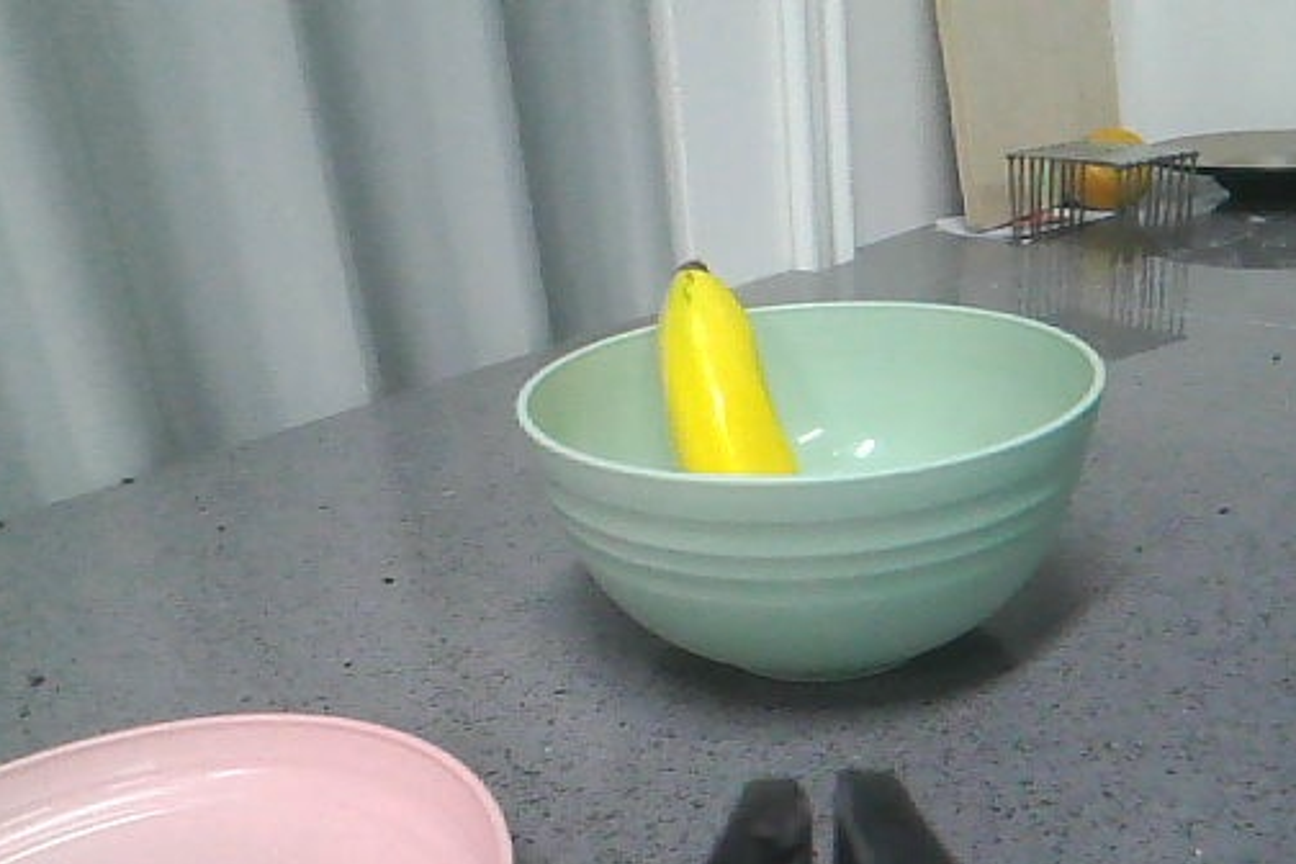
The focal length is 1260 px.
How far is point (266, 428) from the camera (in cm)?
69.5
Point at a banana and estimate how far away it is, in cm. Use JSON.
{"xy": [723, 417], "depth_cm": 46.0}
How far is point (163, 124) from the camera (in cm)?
66.3
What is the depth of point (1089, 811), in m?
0.367
